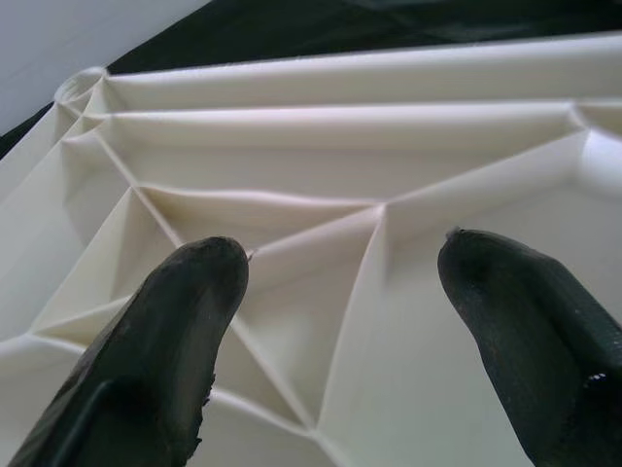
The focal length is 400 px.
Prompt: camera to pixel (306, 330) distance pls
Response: 15.6cm

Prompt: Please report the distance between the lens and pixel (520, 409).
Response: 7.1cm

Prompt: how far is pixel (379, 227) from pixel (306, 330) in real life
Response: 5.5cm

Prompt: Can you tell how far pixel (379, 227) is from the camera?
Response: 17.2cm

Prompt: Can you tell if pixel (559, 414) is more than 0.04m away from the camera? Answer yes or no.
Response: yes

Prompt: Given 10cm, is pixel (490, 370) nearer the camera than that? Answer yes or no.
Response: yes

